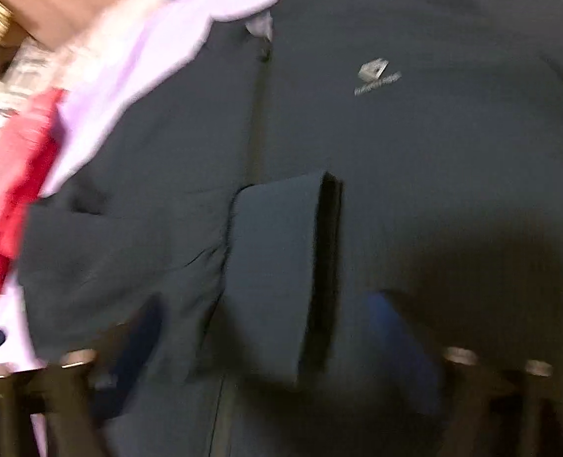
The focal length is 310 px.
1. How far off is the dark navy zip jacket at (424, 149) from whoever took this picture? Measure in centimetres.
14 cm
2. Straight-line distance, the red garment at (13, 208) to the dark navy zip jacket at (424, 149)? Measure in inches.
29 in
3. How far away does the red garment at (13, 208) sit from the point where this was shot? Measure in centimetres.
48 cm
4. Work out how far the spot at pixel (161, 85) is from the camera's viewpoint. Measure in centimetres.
35 cm
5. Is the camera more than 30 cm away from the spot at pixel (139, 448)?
no
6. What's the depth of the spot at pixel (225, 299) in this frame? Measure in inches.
7 in
